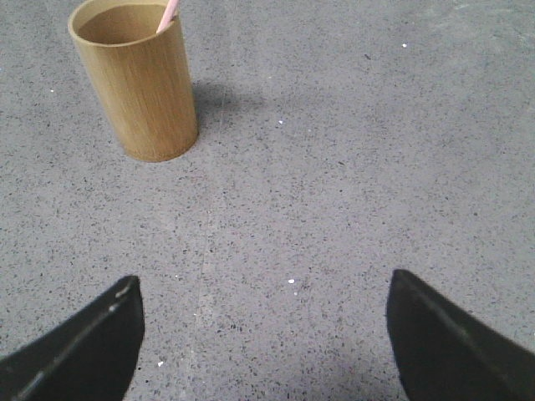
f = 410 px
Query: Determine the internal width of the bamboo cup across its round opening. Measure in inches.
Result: About 2.8 in.
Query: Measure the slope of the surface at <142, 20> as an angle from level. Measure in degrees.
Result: About 85 degrees.
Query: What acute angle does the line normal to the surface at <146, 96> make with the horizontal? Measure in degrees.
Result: About 3 degrees.
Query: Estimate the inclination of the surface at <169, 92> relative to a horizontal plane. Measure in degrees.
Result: About 88 degrees.
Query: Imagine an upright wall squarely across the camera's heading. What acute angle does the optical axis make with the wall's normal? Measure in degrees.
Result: About 55 degrees.
